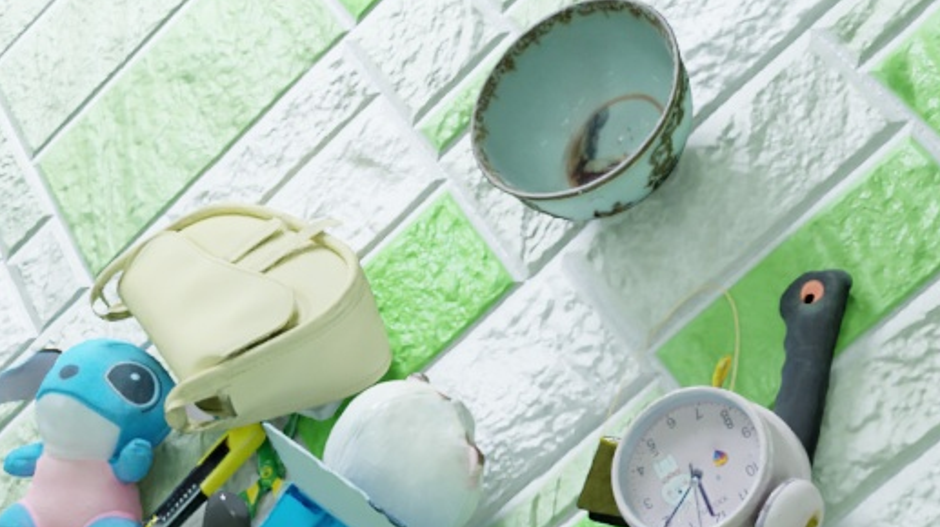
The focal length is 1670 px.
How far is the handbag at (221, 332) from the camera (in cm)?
128.5
